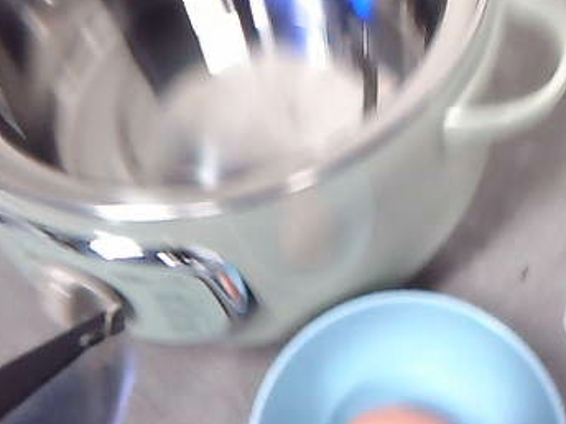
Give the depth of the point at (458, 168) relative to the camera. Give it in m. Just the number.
0.304

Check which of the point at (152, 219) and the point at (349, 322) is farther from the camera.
point at (349, 322)

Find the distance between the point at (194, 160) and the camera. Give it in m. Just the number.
0.394

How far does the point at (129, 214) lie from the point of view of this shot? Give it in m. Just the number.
0.259

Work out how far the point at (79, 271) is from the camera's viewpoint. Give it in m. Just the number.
0.284

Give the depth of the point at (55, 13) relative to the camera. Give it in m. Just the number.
0.367

